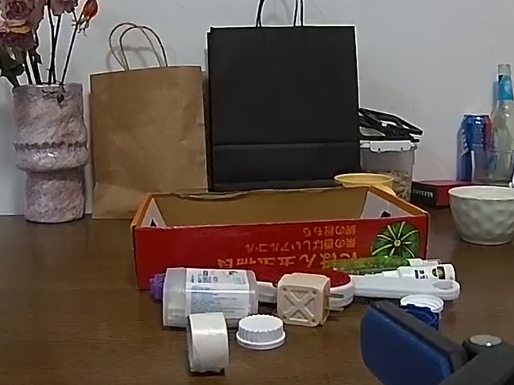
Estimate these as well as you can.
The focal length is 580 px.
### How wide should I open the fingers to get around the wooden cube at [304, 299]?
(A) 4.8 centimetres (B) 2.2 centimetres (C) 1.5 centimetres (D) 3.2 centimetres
(A)

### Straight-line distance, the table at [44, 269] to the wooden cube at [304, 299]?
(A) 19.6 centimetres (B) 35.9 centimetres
(B)

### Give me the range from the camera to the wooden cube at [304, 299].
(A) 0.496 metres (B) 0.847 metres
(A)

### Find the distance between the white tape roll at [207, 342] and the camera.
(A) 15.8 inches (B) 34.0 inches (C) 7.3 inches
(A)

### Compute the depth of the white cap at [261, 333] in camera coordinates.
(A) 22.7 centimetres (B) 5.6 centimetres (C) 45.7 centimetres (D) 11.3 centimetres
(C)

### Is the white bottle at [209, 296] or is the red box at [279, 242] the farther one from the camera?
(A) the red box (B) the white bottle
(A)

